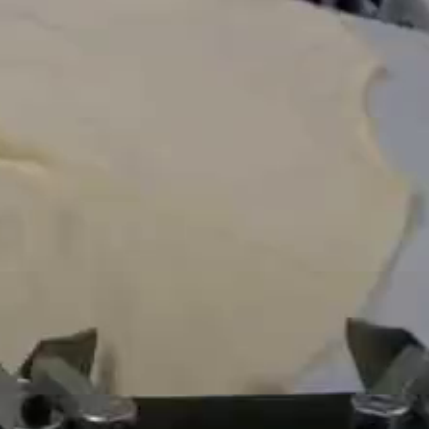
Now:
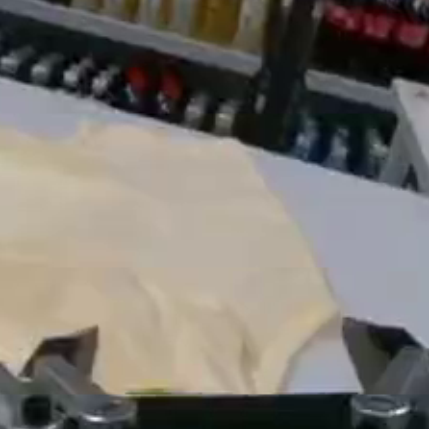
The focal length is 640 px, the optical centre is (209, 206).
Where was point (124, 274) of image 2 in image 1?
[174, 97]
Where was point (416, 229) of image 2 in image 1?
[423, 61]
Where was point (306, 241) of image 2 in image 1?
[328, 71]
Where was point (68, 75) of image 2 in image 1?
out of view
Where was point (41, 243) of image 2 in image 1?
[95, 74]
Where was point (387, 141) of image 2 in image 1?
out of view
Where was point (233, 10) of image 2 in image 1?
out of view
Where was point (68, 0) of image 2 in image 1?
out of view
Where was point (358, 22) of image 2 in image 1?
out of view
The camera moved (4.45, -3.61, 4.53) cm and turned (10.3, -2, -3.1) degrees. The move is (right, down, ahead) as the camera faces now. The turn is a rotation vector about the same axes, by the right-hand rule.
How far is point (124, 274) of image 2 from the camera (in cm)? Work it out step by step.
In image 1: (174, 97)
Lens distortion: small
Corrected for the turn = (174, 97) rotated by (-10.3, 2, 3.1) degrees = (200, 212)
Shift in x = 200 − 124 = 76 px
Pixels from centre = 200 − 209 = -9 px
Depth = (focal length × move right − pixels from centre × move ahead) / shift = (640 × 4.45 − (-9) × 4.53) / 76 = (2848 − (-40.77)) / 76 = 2888.77 / 76 = 38.0 cm
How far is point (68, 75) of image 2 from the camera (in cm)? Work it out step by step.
In image 1: out of view, so can't triangulate
Depth ≈ 144.1 cm
